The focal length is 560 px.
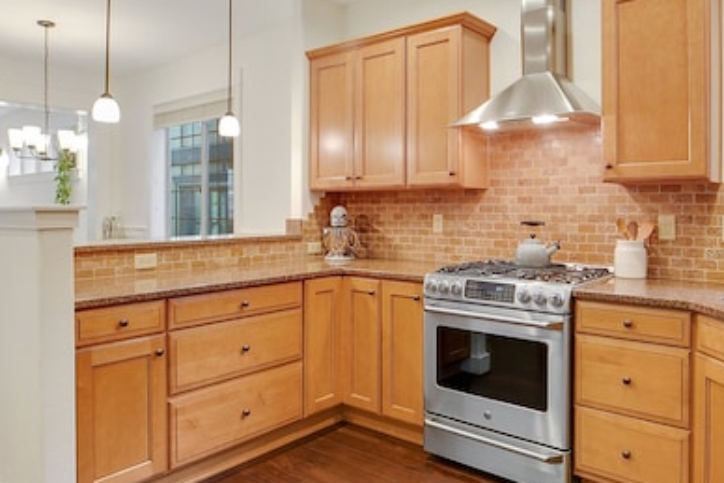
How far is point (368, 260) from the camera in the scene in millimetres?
3832

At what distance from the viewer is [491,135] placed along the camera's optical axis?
330 cm

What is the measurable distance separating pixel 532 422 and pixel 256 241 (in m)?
1.97

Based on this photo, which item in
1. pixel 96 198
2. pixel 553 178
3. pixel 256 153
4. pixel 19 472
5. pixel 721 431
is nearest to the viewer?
pixel 721 431

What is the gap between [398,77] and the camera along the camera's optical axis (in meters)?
3.38

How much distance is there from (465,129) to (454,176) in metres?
0.28

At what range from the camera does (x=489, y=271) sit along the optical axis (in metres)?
2.83

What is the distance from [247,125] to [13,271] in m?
2.82

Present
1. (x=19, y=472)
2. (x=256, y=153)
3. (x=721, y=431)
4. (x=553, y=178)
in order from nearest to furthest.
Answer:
(x=721, y=431)
(x=19, y=472)
(x=553, y=178)
(x=256, y=153)

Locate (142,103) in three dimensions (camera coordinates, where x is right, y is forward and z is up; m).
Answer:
(-2.34, 6.16, 1.50)

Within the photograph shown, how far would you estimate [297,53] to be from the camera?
12.8 feet

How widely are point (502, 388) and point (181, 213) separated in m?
4.22

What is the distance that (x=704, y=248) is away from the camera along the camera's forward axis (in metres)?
2.57

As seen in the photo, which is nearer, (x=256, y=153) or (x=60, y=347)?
(x=60, y=347)

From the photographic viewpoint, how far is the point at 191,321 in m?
2.65

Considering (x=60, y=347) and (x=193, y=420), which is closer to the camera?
(x=60, y=347)

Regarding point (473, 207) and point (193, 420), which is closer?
point (193, 420)

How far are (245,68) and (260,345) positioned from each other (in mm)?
2857

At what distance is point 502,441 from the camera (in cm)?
260

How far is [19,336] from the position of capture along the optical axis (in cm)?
227

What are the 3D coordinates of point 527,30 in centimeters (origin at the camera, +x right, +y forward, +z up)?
(90, 291, 114)

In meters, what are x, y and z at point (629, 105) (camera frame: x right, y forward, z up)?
(1.25, 2.50, 0.64)

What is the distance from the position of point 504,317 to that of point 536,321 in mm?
161
